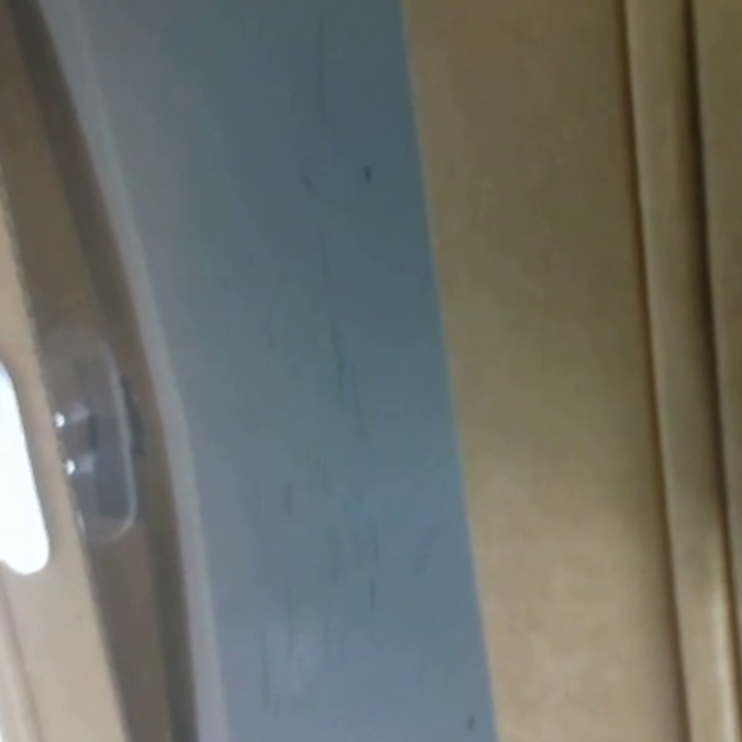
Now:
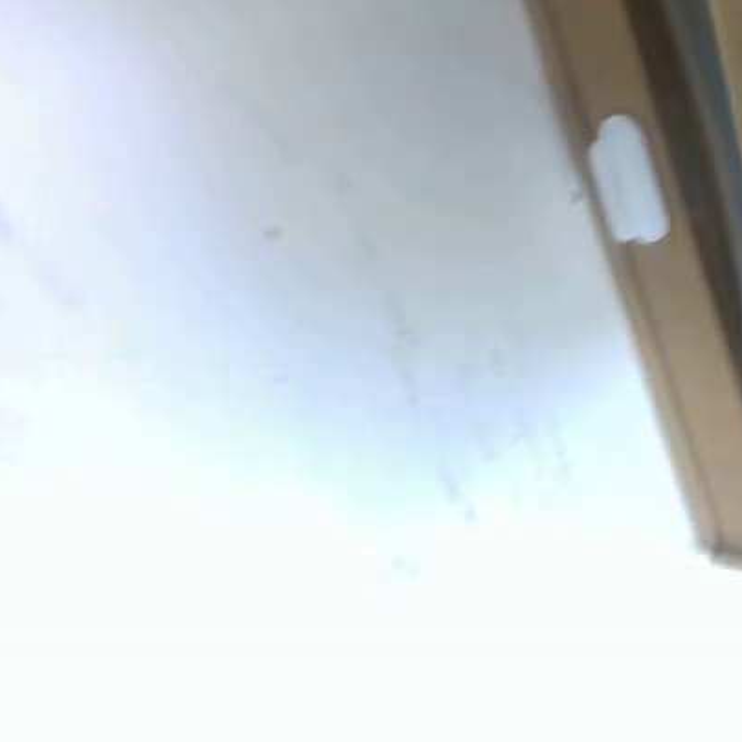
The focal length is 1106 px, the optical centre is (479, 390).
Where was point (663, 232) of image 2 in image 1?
[36, 571]
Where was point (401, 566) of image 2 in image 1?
out of view
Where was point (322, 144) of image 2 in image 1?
out of view
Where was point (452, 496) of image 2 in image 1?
out of view
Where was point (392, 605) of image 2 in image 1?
out of view
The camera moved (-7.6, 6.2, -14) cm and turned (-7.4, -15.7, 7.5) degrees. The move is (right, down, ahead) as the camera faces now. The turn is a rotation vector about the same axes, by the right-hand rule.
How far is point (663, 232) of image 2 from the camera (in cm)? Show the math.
Same point in image 1: (36, 571)
Lens distortion: small
Corrected for the turn = (36, 571) rotated by (7.4, 15.7, -7.5) degrees = (379, 452)
Parallax in x = 379 - 663 = -284 px
Pixels from centre = 379 - 479 = -100 px
Depth = (focal length * move right - pixels from centre * move ahead) / parallax = (1106 * (-7.6) - (-100) * (-14)) / (-284) = (-8405.6 - 1400) / (-284) = -9805.6 / (-284) = 34.5 cm
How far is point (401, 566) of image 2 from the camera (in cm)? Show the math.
Same point in image 1: out of view, so can't triangulate
Depth by eye ≈ 29.8 cm
